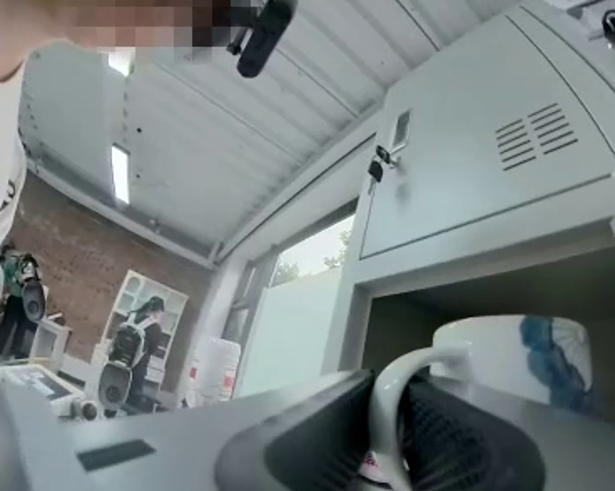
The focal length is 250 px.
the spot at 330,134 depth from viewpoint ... 193.2 cm
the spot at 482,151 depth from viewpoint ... 19.0 cm
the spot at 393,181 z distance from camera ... 30.1 cm
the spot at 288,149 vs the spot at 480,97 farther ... The spot at 288,149
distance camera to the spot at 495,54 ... 22.4 cm
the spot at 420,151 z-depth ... 27.9 cm
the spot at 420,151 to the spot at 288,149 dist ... 209.0 cm
